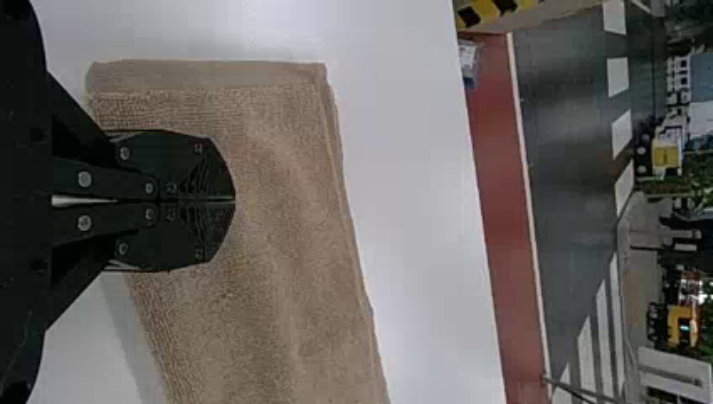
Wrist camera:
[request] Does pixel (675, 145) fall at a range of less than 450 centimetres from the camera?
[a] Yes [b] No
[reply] b
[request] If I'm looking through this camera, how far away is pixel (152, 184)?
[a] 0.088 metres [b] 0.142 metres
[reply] b
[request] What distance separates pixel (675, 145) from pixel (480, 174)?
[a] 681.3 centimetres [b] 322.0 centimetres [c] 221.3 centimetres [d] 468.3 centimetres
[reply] a
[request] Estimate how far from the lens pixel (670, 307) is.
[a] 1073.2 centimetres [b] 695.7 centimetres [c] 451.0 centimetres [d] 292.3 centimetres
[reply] b
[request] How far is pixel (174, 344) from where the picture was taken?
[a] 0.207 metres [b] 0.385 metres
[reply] a
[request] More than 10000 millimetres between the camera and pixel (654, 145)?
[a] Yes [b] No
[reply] b
